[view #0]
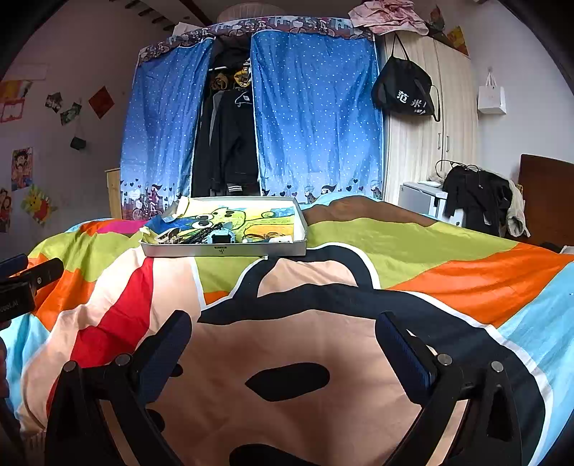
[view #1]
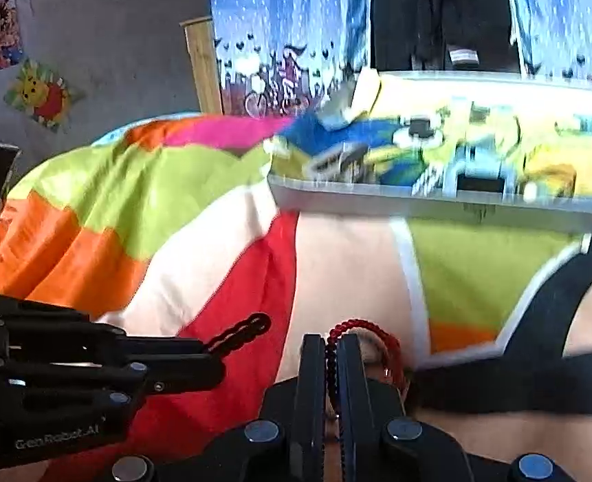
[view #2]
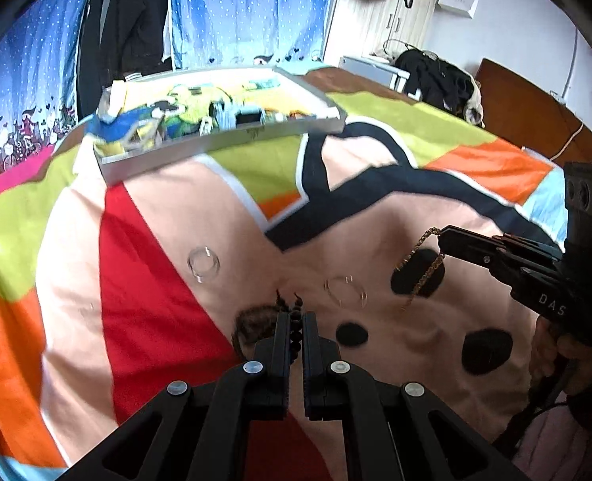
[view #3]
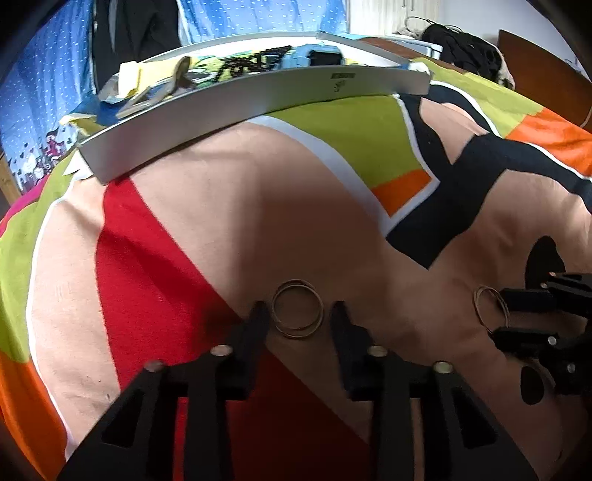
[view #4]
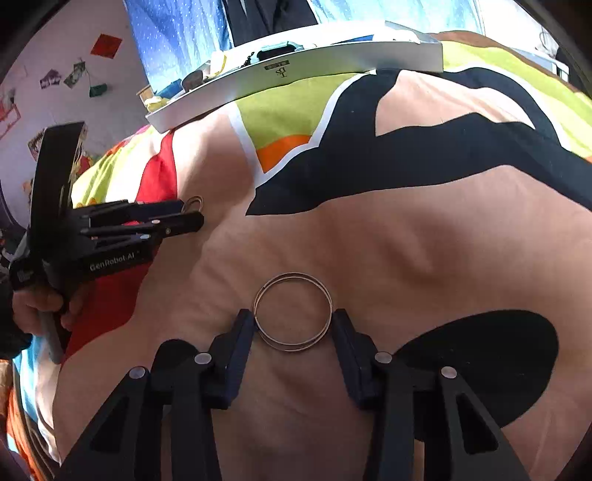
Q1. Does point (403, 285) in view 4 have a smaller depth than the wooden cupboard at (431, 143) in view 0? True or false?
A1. True

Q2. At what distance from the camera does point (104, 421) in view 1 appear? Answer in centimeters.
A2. 12.9 centimeters

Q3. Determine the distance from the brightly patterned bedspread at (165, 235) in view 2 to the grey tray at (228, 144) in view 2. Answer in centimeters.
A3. 12.6 centimeters

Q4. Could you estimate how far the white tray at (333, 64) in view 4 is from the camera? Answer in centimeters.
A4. 15.2 centimeters

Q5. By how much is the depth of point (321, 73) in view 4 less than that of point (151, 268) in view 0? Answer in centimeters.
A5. 23.5 centimeters

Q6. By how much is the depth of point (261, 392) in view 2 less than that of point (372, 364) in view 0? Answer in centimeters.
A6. 16.2 centimeters

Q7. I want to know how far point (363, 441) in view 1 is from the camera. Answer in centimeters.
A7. 7.9 centimeters

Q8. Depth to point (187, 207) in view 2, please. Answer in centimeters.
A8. 23.9 centimeters

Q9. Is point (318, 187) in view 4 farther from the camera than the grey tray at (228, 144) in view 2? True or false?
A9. False

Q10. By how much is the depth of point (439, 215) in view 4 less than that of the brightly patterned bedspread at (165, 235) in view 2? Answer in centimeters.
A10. 12.1 centimeters

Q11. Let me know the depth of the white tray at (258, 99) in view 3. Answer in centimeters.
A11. 11.9 centimeters

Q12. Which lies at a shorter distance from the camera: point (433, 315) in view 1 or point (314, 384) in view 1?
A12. Point (314, 384) in view 1

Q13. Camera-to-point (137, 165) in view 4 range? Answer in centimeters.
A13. 25.3 centimeters

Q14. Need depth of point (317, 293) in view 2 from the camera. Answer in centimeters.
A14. 22.2 centimeters

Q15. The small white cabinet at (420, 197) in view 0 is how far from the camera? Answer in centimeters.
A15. 82.2 centimeters

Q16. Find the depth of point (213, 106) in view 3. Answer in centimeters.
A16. 10.6 centimeters

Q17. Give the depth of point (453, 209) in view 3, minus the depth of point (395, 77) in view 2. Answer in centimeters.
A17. -58.0 centimeters

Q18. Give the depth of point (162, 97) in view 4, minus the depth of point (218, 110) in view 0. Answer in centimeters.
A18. -77.7 centimeters

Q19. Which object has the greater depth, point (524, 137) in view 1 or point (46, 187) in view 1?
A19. Point (46, 187) in view 1

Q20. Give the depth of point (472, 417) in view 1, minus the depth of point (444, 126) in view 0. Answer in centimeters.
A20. -64.0 centimeters

